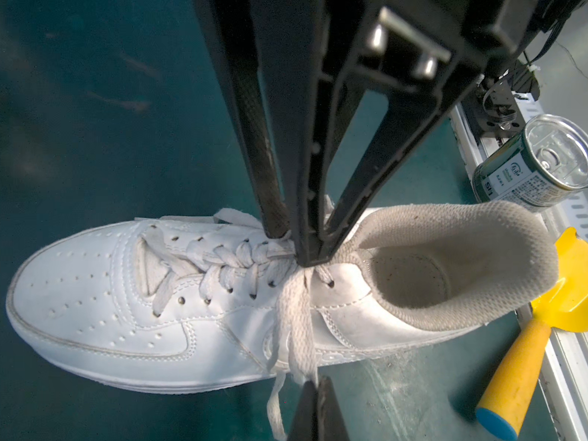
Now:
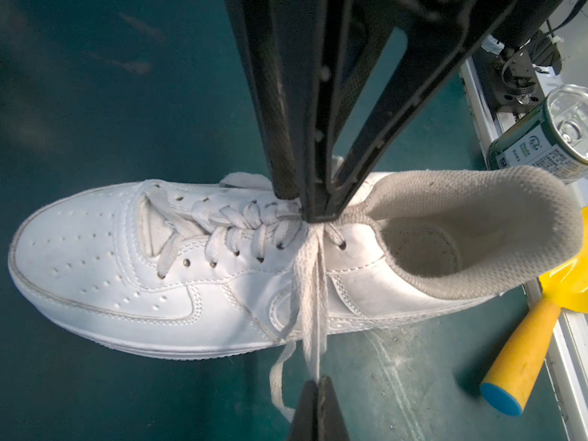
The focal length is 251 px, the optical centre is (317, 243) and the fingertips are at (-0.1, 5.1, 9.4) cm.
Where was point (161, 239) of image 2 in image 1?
[157, 278]
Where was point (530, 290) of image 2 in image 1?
[521, 310]
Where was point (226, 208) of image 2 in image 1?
[219, 247]
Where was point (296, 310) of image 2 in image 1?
[276, 347]
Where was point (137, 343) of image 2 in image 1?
[132, 380]
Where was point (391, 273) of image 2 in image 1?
[379, 308]
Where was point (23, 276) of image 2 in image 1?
[21, 318]
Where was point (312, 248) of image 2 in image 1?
[297, 287]
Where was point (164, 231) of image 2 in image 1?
[159, 270]
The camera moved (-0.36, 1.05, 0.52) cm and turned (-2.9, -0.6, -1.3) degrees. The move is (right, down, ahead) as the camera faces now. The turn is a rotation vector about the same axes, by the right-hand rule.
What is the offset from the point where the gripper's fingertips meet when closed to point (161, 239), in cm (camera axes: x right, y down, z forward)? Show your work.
In image 1: (157, 278)
Lens distortion: small, but non-square pixels can throw off triangulation
Estimated depth ≈ 12.0 cm
Right of the camera = (x - centre x) × depth / focal length = (161 - 317) × 12.0 / 251 = -7.5 cm
Down from the camera = (y - centre y) × depth / focal length = (239 - 243) × 12.0 / 251 = -0.2 cm
From the fingertips = (right, down, depth) - fingertips = (-7.5, -0.2, 12.0) - (-0.1, 5.1, 9.4) = (-7.4, -5.3, 2.6) cm
Would closing now pinch that exact spot? no
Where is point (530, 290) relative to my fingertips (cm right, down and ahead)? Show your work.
In image 1: (521, 310)
Lens distortion: small, but non-square pixels can throw off triangulation
Estimated depth ≈ 22.4 cm
Right of the camera ≈ 19.1 cm
Down from the camera ≈ 3.8 cm
From the fingertips = (right, down, depth) - fingertips = (19.1, 3.8, 22.4) - (-0.1, 5.1, 9.4) = (19.2, -1.3, 13.0) cm
Would closing now pinch that exact spot? no
